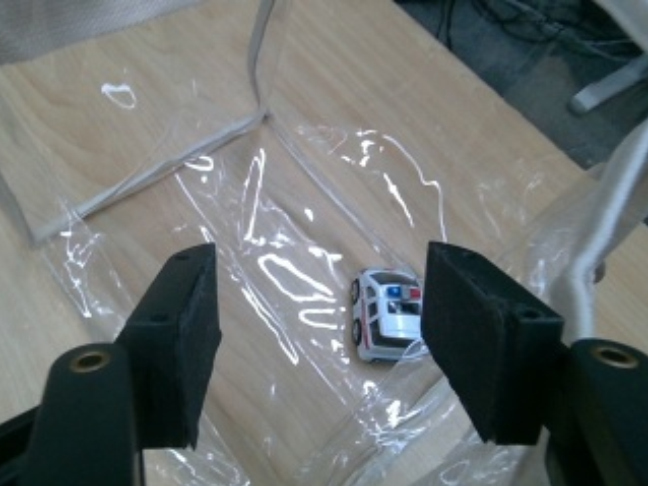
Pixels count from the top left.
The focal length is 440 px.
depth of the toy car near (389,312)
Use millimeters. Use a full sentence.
From where the picture was taken, the toy car near (389,312) is about 262 mm away.
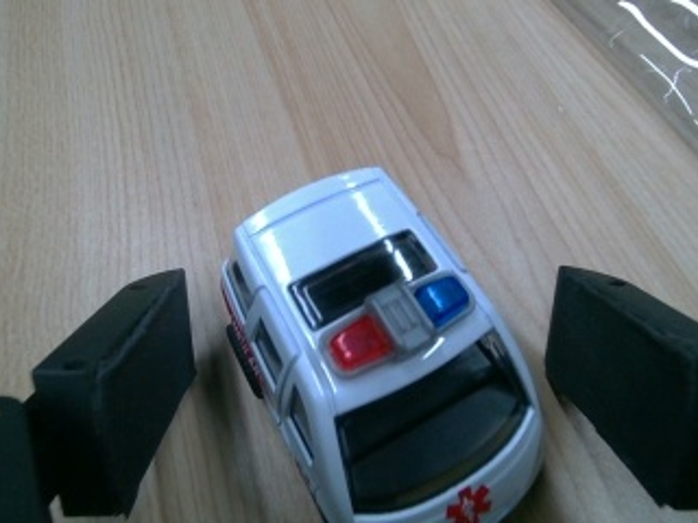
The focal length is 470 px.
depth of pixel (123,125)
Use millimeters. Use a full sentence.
From where the picture was taken, pixel (123,125) is about 142 mm away.
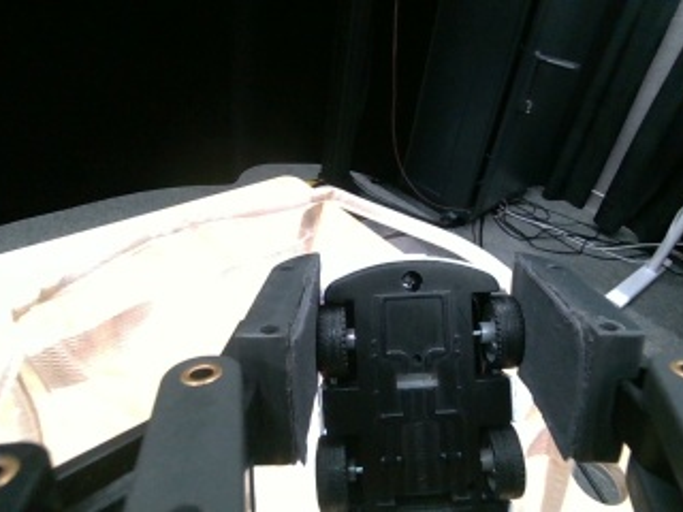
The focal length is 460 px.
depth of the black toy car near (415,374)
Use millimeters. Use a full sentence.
From where the picture was taken, the black toy car near (415,374) is about 91 mm away.
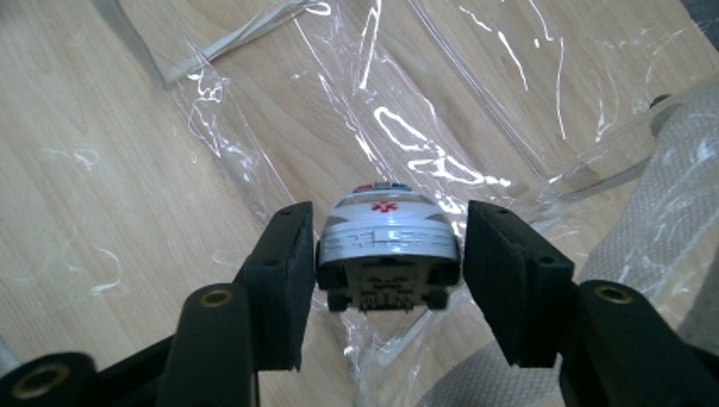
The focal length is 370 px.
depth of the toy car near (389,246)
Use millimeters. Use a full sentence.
From where the picture was taken, the toy car near (389,246) is about 89 mm away.
